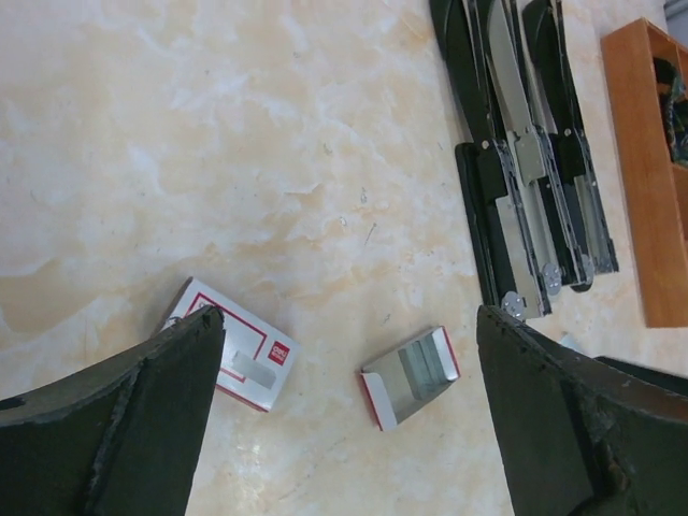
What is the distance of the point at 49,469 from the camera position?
64 mm

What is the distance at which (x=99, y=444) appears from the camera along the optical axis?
77mm

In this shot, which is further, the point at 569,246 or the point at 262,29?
the point at 569,246

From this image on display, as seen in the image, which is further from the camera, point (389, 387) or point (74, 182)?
point (389, 387)

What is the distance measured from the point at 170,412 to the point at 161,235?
0.463ft

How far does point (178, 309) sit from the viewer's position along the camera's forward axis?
21.6 cm

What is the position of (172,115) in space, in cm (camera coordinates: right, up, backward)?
(-8.9, 7.4, -24.2)

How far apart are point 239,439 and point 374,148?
20.0cm

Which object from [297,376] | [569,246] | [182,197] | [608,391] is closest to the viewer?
[608,391]

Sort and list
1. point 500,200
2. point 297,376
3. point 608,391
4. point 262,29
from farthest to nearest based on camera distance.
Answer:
point 500,200 > point 262,29 > point 297,376 > point 608,391

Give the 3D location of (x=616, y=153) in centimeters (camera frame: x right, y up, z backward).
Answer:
(31.5, 12.1, -52.9)

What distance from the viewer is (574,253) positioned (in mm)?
383

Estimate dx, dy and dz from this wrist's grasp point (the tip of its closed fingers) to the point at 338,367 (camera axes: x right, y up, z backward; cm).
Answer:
(-0.5, -4.5, -12.6)

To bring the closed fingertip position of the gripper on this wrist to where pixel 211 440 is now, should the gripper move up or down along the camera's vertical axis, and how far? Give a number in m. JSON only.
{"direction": "down", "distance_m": 0.070}

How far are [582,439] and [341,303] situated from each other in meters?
0.21

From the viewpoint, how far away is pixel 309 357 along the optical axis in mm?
265

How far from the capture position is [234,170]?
25.7cm

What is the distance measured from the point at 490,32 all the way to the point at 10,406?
40.3 cm

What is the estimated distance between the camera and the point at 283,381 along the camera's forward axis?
0.792ft

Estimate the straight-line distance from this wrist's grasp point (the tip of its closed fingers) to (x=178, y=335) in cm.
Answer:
5.5

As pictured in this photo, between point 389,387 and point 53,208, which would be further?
point 389,387

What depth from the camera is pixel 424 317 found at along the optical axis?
31.9 cm

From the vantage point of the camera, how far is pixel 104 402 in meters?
0.08

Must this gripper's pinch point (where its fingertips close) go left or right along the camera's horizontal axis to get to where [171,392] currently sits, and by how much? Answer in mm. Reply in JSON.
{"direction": "left", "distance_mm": 41}

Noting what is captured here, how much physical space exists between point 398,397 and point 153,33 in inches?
9.89

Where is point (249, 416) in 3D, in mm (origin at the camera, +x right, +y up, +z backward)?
(-49, -82, -240)

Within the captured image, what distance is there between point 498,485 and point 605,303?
0.23 meters
